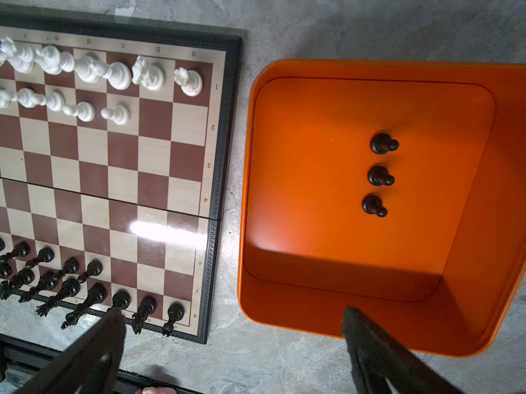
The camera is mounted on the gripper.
Between the small dark knob seen at (x=371, y=203) and the orange tray seen at (x=428, y=266), which sits closer to the robot's fingertips?
(1) the orange tray
(2) the small dark knob
Answer: (2)
Moving the small dark knob seen at (x=371, y=203) horizontally to reach the board seen at (x=64, y=179): right or left?
(1) left
(2) right
Answer: (1)
To land on the board seen at (x=64, y=179), should the orange tray seen at (x=428, y=266) move up or down on screen?
(1) up
(2) down
Answer: (1)
